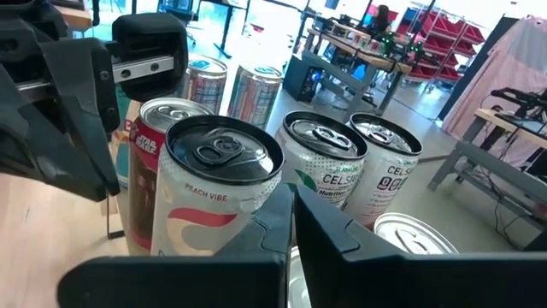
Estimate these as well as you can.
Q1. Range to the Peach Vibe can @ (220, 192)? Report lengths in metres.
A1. 0.109

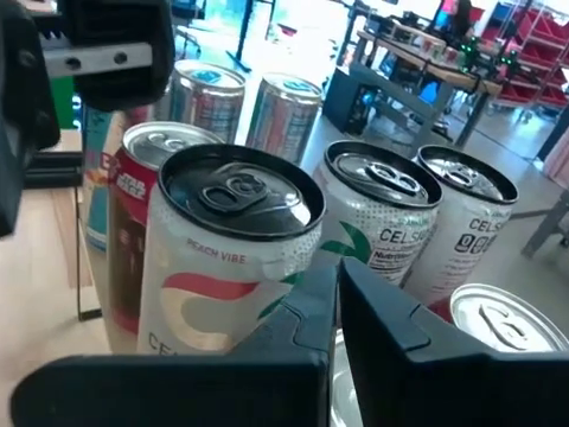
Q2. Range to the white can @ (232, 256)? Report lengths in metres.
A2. 0.108

